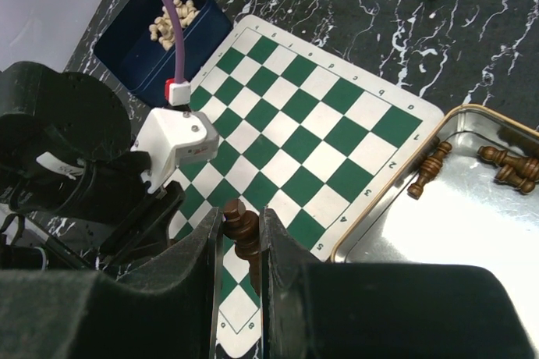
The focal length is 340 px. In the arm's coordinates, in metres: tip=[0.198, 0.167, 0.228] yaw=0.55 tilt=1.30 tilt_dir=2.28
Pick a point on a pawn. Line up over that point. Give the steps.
Pawn: pixel (508, 177)
Where the gripper would land: (355, 265)
Offset right in the image ≈ 0.137 m
Offset up in the image ≈ 0.061 m
Image right, in the arm's axes = (cos(yaw), sin(yaw)) = (cos(0.55), sin(0.55)) = (0.853, 0.523)
Image up, in the arm's axes = (-sin(yaw), cos(yaw)) = (-0.523, 0.853)
Move = offset right × image right + offset up × image up = 0.137 × (0.853, 0.523) + 0.061 × (-0.523, 0.853) = (0.085, 0.124) m
New position = tip + move = (0.198, 0.167) + (0.085, 0.124) = (0.283, 0.291) m
Distance to move = √(0.085² + 0.124²) = 0.150 m
Lined up before the move (within 0.02 m)? 0.150 ≥ 0.02, so no
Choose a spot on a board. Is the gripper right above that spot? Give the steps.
Board: pixel (321, 128)
Where the gripper would land: (355, 265)
Offset right in the image ≈ -0.021 m
Offset up in the image ≈ 0.155 m
Image right, in the arm's axes = (cos(yaw), sin(yaw)) = (cos(0.55), sin(0.55)) = (0.853, 0.523)
Image up, in the arm's axes = (-sin(yaw), cos(yaw)) = (-0.523, 0.853)
Move = offset right × image right + offset up × image up = -0.021 × (0.853, 0.523) + 0.155 × (-0.523, 0.853) = (-0.099, 0.121) m
New position = tip + move = (0.198, 0.167) + (-0.099, 0.121) = (0.099, 0.288) m
Distance to move = √((-0.099)² + 0.121²) = 0.156 m
Lined up (within 0.02 m)? 0.156 ≥ 0.02, so no
